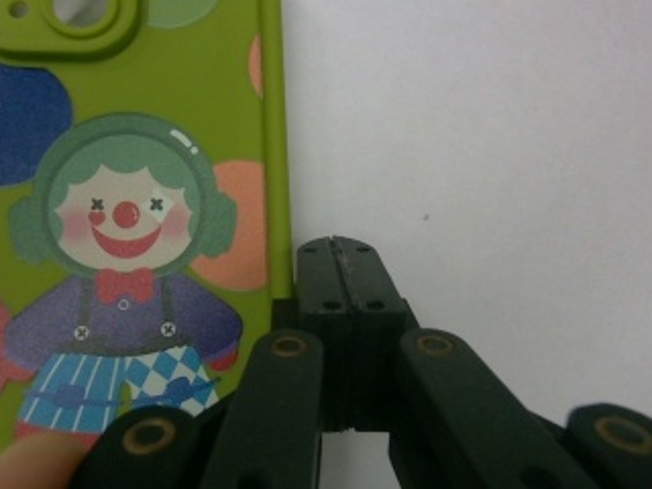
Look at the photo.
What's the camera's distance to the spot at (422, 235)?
Around 12.2 centimetres

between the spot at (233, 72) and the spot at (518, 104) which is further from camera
The spot at (518, 104)

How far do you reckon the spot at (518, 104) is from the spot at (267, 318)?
Around 9.7 centimetres

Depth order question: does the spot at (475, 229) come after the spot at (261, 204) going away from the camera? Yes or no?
Yes

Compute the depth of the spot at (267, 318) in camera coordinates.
Around 10.3 centimetres

